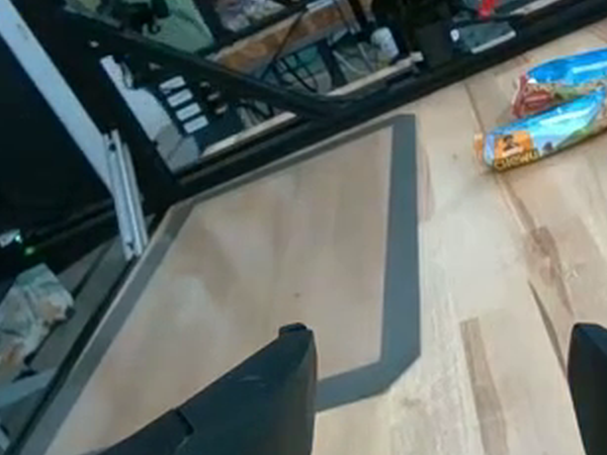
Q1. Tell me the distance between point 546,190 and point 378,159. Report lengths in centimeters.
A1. Just about 22.1 cm.

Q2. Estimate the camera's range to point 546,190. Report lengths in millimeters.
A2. Roughly 419 mm from the viewpoint.

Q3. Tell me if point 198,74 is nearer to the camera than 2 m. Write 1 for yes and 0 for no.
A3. 1

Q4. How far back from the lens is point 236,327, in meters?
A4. Around 0.472 m.

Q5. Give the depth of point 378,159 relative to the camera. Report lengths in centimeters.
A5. Approximately 61.7 cm.

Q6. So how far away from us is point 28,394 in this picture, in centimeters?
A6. Looks like 233.1 cm.

